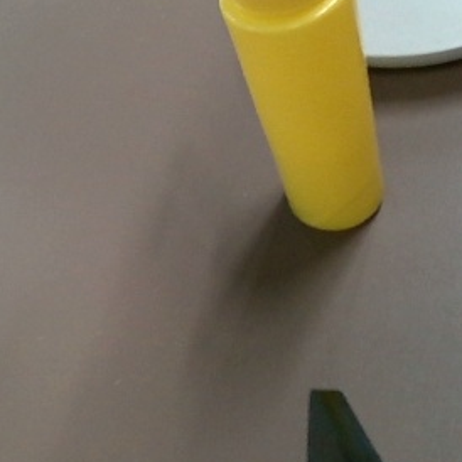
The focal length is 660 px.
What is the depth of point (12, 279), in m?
0.361
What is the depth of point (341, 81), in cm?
24.1
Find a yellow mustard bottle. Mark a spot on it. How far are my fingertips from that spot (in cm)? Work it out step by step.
Where the fingertips would meet: pixel (123, 402), depth ~ 16.4 cm
Yellow mustard bottle: pixel (287, 0), depth ~ 21.2 cm
Ahead = object depth - fingertip depth = 21.2 - 16.4 = 4.8 cm
Right of the fingertips ~ 5.0 cm
Down from the fingertips ~ -11.3 cm
Total distance = sqrt(ahead**2 + right**2 + down**2) = sqrt(4.8**2 + 5.0**2 + (-11.3)**2) = 13.3 cm
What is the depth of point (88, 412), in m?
0.298
